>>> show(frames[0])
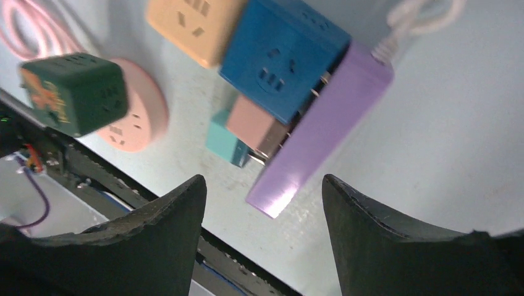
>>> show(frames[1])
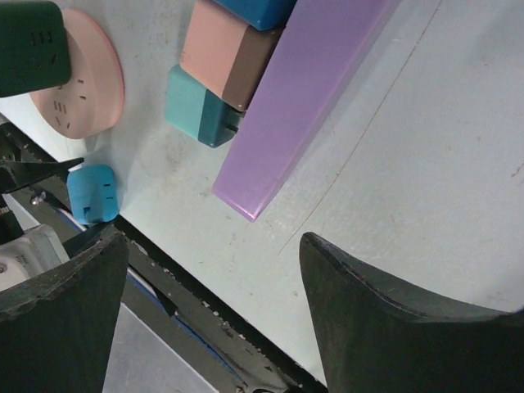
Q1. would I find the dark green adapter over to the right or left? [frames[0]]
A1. left

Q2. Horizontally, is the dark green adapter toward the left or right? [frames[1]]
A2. left

